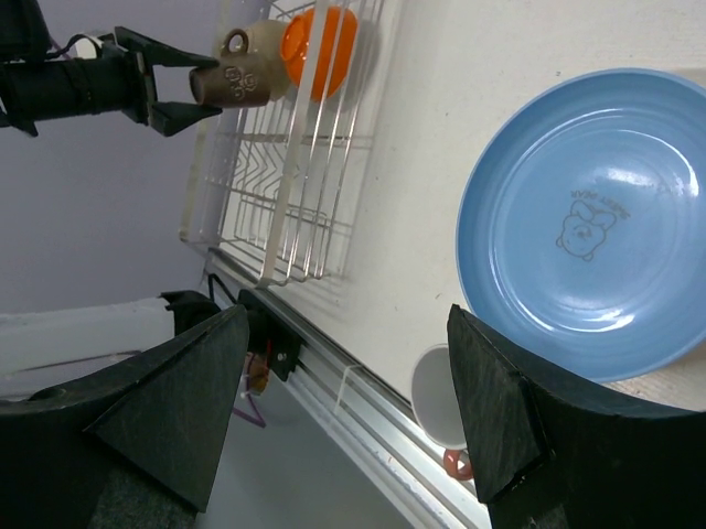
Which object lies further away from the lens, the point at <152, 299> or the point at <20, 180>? The point at <20, 180> is deeper.
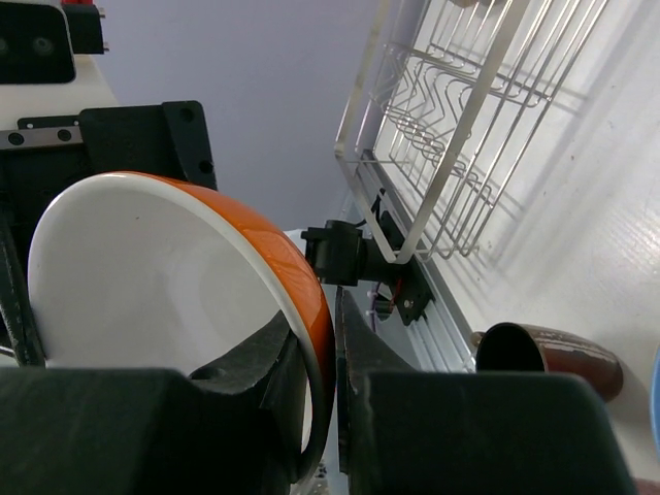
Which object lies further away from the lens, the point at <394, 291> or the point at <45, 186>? The point at <394, 291> is deeper.
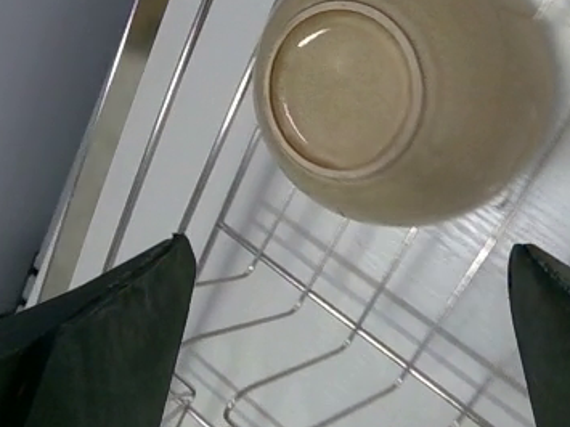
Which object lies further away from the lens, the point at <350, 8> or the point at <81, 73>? The point at <81, 73> is deeper.
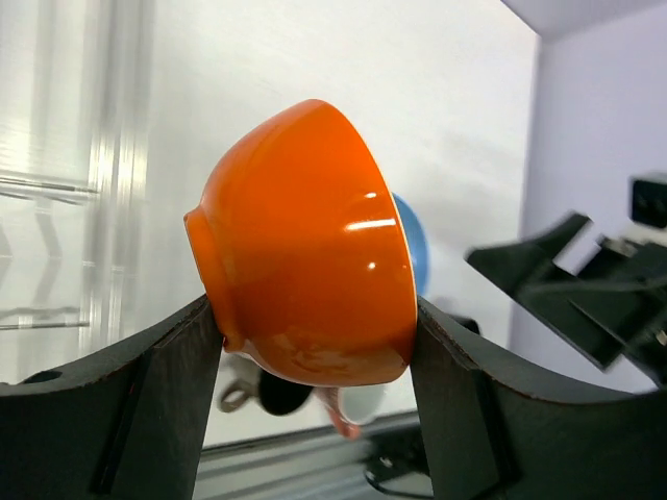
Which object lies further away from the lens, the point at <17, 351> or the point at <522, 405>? The point at <17, 351> is deeper.
